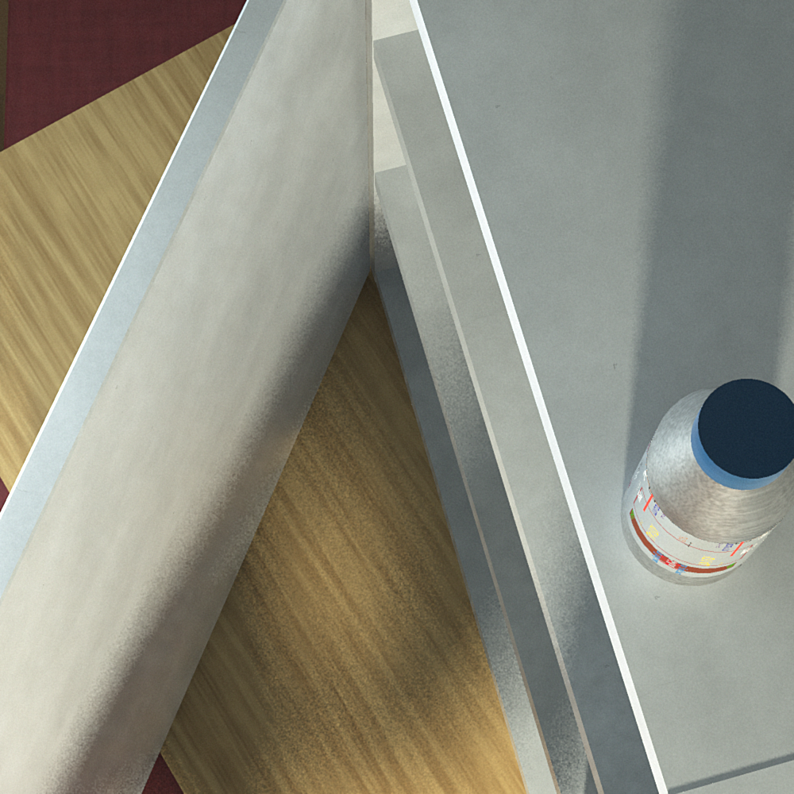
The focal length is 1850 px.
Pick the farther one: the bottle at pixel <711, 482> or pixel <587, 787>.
The farther one is pixel <587, 787>.
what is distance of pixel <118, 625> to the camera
Pixel <118, 625> sits about 825 mm away.
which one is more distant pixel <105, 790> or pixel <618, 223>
That would be pixel <105, 790>.
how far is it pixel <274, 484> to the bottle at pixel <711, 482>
About 586 mm, straight-line.
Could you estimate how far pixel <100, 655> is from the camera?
About 812 mm from the camera.
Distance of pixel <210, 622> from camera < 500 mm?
no
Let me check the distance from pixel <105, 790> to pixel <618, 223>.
Roughly 445 mm in a straight line.
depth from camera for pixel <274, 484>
Pixel <274, 484> sits about 1105 mm away.
